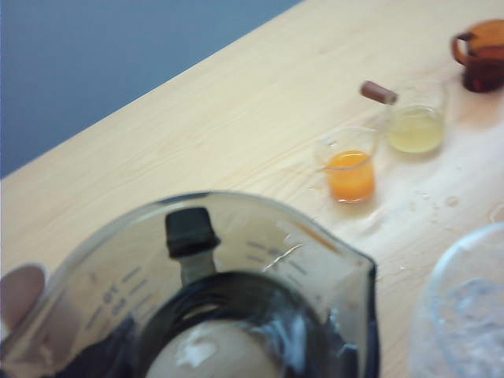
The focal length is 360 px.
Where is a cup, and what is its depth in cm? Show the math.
Location: (345, 151)
Edges: (322, 163), (372, 165)
Span in the image = √((372 - 322)² + (165 - 163)²) = 50 px
True span ≈ 5.2 cm
Depth = focal length × true span / span in the image = 360 × 5.2 / 50 = 37.4 cm
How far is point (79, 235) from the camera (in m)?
0.487
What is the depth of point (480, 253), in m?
0.309
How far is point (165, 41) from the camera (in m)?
0.649
